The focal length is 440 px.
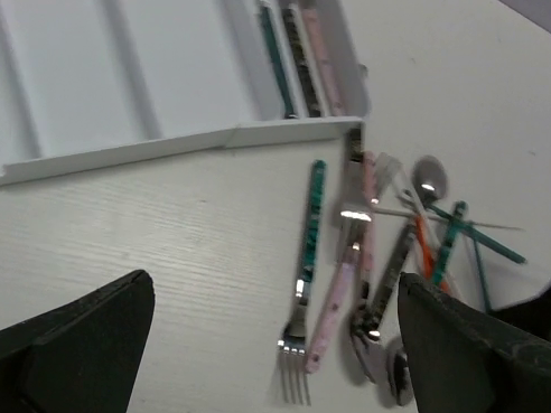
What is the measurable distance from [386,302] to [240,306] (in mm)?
138

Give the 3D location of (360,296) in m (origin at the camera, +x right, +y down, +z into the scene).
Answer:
(0.076, 0.081, 0.389)

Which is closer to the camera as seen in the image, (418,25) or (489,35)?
(418,25)

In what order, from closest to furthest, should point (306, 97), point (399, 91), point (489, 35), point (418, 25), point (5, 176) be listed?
1. point (5, 176)
2. point (306, 97)
3. point (399, 91)
4. point (418, 25)
5. point (489, 35)

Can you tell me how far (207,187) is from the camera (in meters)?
0.365

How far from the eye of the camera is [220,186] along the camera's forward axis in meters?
0.369

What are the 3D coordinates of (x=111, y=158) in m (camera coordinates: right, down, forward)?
(-0.118, -0.034, 0.322)

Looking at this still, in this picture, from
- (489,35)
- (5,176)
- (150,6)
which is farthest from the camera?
(489,35)

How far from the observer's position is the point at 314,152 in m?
0.416

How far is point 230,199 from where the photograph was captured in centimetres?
37.0

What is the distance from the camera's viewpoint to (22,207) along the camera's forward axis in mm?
306

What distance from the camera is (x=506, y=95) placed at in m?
0.564

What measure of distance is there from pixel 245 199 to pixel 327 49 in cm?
18.1

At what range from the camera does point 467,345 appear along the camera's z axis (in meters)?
0.086

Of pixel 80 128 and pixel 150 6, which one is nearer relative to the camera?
pixel 80 128

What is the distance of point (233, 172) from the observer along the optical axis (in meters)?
0.377

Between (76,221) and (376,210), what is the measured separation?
26.4cm

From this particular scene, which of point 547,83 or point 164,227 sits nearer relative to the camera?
point 164,227

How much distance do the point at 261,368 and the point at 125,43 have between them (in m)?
0.282

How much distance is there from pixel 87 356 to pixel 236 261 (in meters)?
0.256

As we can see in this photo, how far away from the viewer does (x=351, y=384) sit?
36.9 cm

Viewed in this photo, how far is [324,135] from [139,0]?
0.194 metres

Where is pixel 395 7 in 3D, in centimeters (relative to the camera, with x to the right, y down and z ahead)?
(14.0, -23.2, 51.9)
